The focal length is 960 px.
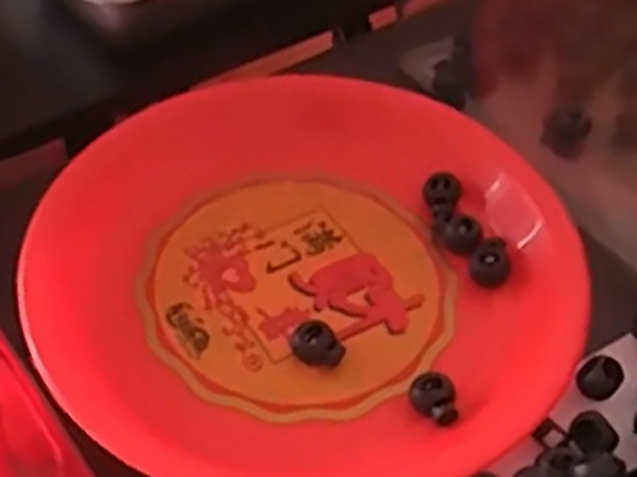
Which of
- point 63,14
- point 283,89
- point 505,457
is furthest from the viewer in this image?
point 63,14

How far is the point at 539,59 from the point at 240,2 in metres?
0.168

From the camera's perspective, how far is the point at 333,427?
380 mm

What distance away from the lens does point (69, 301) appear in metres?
0.394

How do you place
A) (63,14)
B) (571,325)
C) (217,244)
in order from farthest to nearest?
1. (63,14)
2. (217,244)
3. (571,325)

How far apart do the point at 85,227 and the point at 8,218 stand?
2.13 inches

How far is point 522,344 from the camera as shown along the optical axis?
0.395m

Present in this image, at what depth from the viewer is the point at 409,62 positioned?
53.6cm

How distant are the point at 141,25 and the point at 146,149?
9.5 cm

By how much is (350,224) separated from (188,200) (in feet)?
0.254

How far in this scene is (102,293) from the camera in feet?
1.325

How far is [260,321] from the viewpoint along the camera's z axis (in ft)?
1.345

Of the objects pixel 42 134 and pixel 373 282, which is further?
pixel 42 134

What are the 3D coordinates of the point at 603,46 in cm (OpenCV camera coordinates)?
(15.3, -10.3, 52.6)

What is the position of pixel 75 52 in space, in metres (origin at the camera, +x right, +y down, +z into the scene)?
(-0.140, -0.107, 0.563)

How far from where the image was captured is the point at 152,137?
46.1 centimetres

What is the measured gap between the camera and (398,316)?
0.412 m

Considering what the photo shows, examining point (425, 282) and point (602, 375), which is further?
point (425, 282)

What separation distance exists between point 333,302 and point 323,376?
0.037 m

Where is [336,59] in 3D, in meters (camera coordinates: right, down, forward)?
(0.010, -0.100, 0.543)

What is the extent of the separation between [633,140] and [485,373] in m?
0.170

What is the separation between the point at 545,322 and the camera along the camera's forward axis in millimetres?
395

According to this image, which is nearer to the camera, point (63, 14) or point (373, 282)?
point (373, 282)
